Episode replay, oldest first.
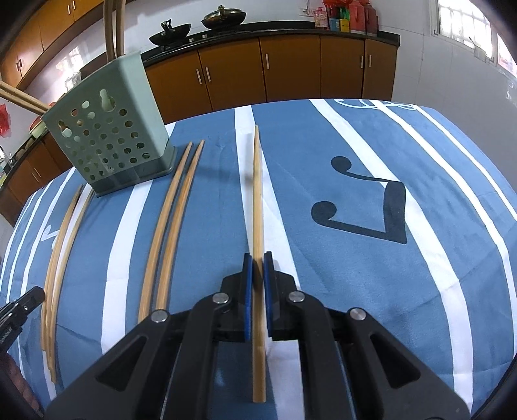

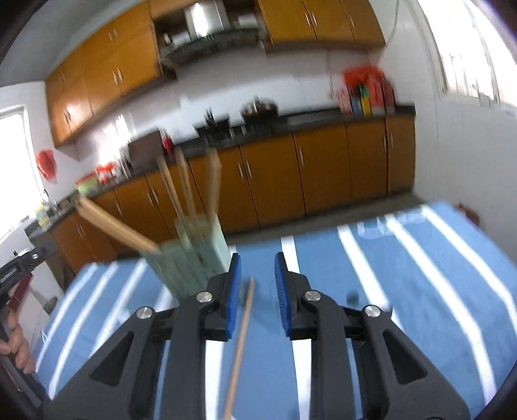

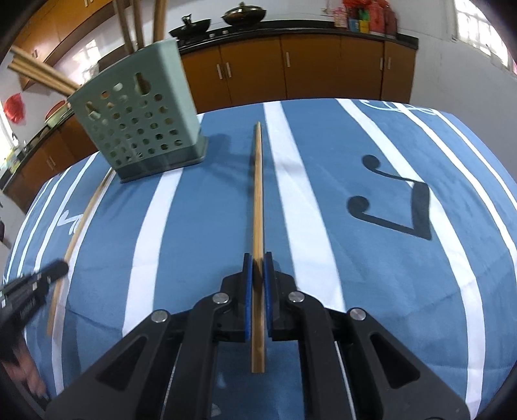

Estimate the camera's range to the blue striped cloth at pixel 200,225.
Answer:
From where the picture was taken, the blue striped cloth at pixel 200,225 is about 0.159 meters away.
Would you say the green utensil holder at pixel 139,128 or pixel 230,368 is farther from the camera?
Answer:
Between the green utensil holder at pixel 139,128 and pixel 230,368, the one lying at greater depth is the green utensil holder at pixel 139,128.
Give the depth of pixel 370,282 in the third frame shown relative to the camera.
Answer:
The picture puts pixel 370,282 in the third frame shown at a depth of 0.110 meters.
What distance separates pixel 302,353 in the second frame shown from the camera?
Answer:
The camera's distance to pixel 302,353 in the second frame shown comes out to 0.210 meters.
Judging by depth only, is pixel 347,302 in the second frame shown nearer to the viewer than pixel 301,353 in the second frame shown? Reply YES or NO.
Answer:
NO
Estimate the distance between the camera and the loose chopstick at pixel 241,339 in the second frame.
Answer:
The camera's distance to the loose chopstick at pixel 241,339 in the second frame comes out to 0.247 meters.
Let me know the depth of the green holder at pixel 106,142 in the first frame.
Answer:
The range from the camera to the green holder at pixel 106,142 in the first frame is 0.158 meters.
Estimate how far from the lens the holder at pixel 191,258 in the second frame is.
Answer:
The holder at pixel 191,258 in the second frame is at a depth of 0.268 meters.
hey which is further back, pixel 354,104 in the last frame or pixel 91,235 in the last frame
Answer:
Out of pixel 354,104 in the last frame and pixel 91,235 in the last frame, the one further from the camera is pixel 354,104 in the last frame.
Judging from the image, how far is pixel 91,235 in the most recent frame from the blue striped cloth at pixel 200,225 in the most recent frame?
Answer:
The blue striped cloth at pixel 200,225 in the most recent frame lies at a distance from pixel 91,235 in the most recent frame of about 0.153 meters.
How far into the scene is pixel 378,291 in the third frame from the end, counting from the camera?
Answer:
By my estimate, pixel 378,291 in the third frame from the end is 0.106 meters from the camera.
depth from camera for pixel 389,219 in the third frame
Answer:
The estimated depth of pixel 389,219 in the third frame from the camera is 0.137 meters.
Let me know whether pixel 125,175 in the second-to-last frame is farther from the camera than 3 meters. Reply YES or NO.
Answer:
NO
